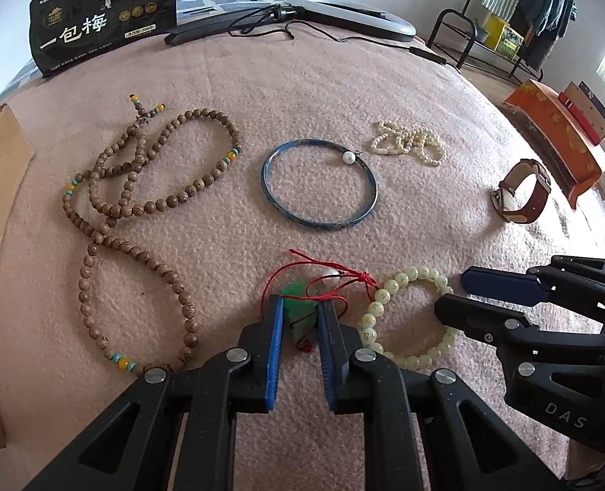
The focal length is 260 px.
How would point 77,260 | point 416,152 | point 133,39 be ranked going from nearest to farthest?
point 77,260 → point 416,152 → point 133,39

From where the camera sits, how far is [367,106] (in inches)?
7.99

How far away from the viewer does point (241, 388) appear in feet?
0.218

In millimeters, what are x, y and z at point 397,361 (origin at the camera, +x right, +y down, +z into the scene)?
(46, 57, 114)

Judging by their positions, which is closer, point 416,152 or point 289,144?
point 289,144

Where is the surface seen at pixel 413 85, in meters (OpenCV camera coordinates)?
(0.130, -0.184, 0.246)

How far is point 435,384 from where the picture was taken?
65 millimetres

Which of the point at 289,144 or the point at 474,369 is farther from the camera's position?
the point at 289,144

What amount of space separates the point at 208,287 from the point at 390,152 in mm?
153

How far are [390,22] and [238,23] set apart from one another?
9.88 inches

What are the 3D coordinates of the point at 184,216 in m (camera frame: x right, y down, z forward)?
(-0.063, -0.015, 0.132)

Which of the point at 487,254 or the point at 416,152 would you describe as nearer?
the point at 487,254

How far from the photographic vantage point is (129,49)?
0.224 meters

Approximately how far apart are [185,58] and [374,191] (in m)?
0.248

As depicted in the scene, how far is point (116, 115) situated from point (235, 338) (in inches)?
8.02

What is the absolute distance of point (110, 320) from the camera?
0.328ft

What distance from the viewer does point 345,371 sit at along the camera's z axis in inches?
3.00

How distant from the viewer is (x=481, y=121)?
243 mm

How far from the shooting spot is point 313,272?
0.129 metres

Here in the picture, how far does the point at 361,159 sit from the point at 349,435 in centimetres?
16.1

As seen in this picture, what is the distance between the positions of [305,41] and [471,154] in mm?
242

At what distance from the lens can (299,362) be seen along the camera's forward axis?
0.110 m

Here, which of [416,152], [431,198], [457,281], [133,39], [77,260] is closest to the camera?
[77,260]
